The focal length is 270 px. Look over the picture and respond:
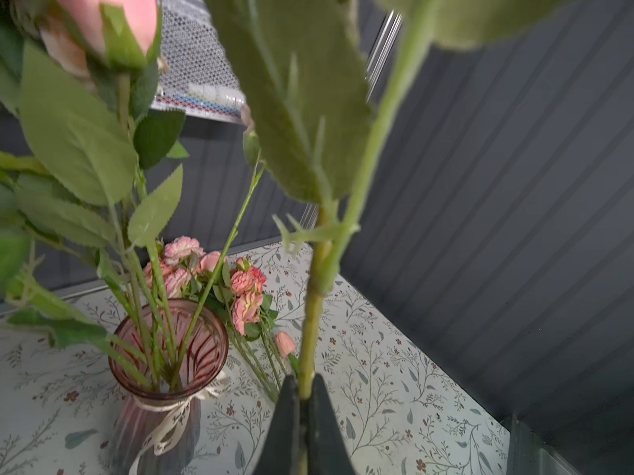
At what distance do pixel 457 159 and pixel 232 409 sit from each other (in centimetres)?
67.2

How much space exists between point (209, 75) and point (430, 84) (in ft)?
1.714

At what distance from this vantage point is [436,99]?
0.655m

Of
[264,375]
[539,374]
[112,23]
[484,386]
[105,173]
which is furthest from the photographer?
[484,386]

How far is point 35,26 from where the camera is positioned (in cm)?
12.1

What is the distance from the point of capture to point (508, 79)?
0.570 meters

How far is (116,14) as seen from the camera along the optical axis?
103 millimetres

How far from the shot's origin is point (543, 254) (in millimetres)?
582

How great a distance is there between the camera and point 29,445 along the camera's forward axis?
291 millimetres

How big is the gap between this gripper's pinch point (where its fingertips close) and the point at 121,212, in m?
0.144

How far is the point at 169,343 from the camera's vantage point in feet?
0.804

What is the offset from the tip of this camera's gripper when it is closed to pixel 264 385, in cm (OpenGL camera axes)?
(-8.7, -19.3, -36.9)

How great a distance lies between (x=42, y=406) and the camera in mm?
320

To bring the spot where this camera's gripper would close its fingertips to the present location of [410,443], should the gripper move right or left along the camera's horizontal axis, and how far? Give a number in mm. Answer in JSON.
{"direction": "right", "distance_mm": 176}

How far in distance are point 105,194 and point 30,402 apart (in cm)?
37.8

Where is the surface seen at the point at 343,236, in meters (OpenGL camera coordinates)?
(0.007, 0.000, -0.076)

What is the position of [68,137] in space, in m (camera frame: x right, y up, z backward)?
(-0.117, 0.044, -0.118)

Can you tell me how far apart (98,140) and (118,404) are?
1.283ft

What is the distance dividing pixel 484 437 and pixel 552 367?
0.673ft

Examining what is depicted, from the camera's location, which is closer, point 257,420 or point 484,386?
point 257,420

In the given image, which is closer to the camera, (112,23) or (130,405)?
(112,23)

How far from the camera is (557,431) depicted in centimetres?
61.7

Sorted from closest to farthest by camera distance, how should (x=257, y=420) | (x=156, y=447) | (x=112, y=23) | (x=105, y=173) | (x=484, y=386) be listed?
(x=112, y=23), (x=105, y=173), (x=156, y=447), (x=257, y=420), (x=484, y=386)

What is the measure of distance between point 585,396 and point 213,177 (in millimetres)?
887

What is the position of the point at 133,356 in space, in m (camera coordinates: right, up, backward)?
(-0.162, -0.098, -0.225)

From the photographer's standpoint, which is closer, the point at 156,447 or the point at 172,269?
the point at 156,447

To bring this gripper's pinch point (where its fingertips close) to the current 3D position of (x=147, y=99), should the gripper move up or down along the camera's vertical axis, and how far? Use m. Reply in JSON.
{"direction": "up", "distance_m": 0.127}
